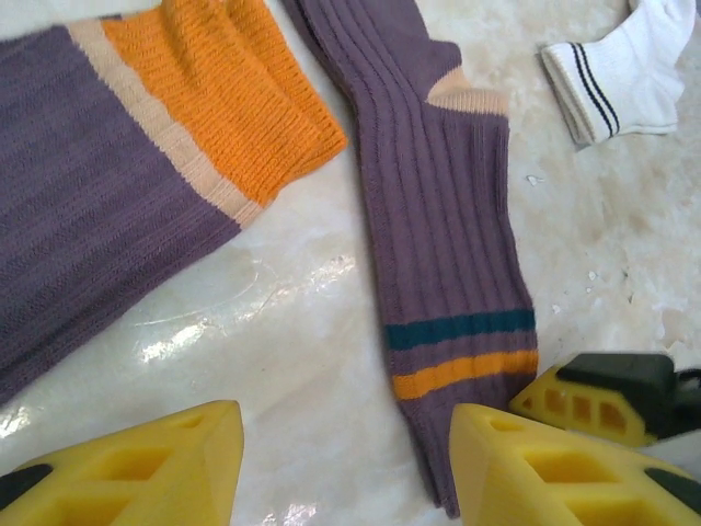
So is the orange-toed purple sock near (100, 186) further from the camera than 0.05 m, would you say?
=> yes
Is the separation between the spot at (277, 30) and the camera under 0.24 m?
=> yes
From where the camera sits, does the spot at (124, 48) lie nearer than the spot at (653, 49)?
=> yes
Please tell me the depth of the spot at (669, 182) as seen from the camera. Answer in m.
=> 0.359 m
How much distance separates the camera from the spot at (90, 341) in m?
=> 0.129 m
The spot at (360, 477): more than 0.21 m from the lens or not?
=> no
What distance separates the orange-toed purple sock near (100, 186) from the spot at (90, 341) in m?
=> 0.047 m
